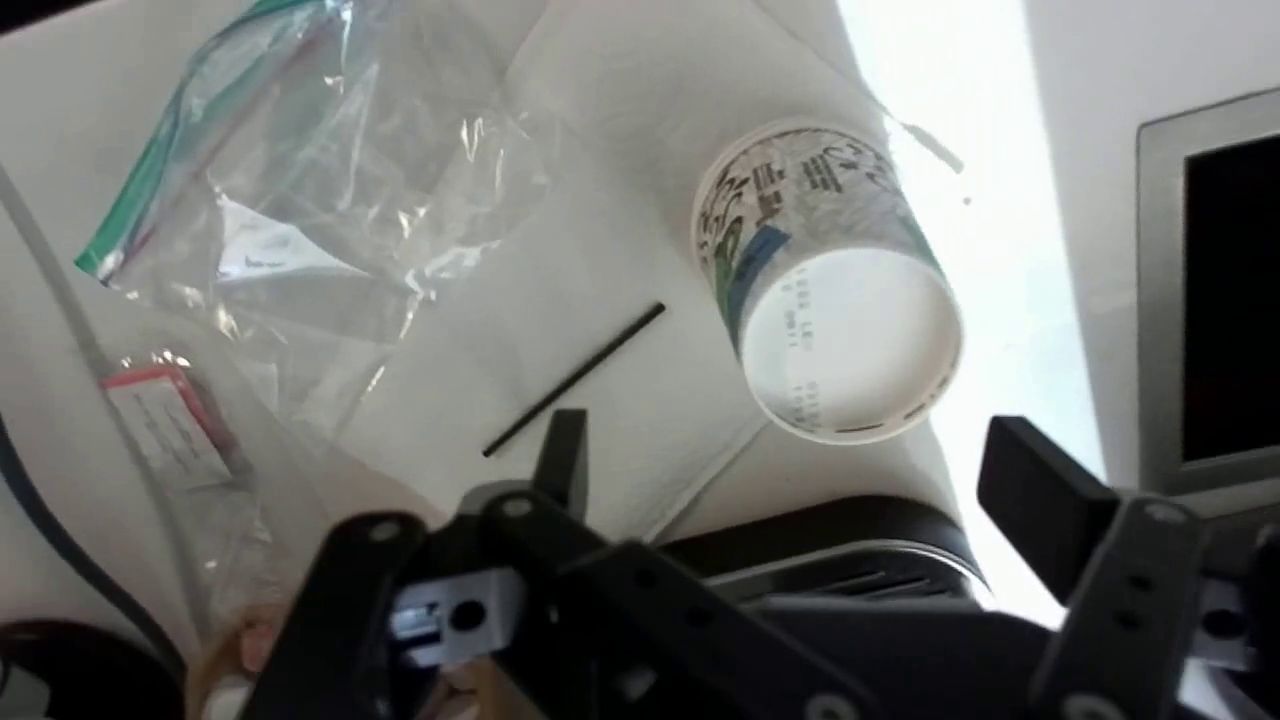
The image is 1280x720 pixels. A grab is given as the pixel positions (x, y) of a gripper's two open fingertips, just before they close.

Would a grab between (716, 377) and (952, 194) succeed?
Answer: Yes

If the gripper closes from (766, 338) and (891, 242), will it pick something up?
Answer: No

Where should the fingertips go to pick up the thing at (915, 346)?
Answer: [[699, 328], [960, 229]]

